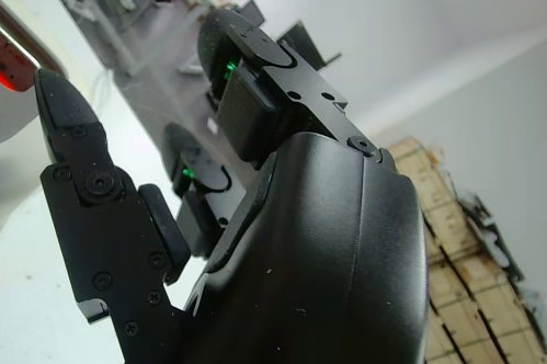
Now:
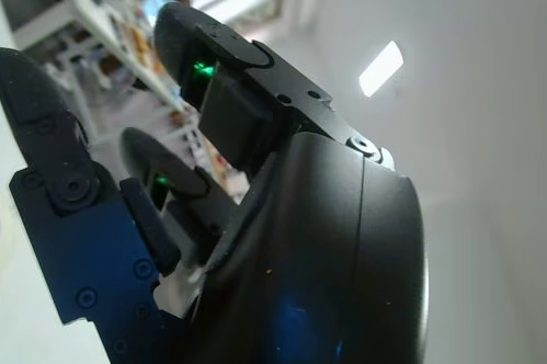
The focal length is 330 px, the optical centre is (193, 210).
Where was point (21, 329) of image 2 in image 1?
hidden
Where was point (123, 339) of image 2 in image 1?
on the gripper
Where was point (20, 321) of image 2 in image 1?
hidden
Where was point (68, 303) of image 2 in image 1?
on the gripper
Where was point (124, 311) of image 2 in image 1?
on the gripper
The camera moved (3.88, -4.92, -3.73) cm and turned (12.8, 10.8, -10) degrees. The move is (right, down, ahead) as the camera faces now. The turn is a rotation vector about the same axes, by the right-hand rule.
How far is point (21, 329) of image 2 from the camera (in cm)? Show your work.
In image 1: hidden, so can't triangulate
Depth: about 40.4 cm
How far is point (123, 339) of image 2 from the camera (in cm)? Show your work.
In image 1: it moves with the camera, so can't triangulate
Depth: about 6.9 cm
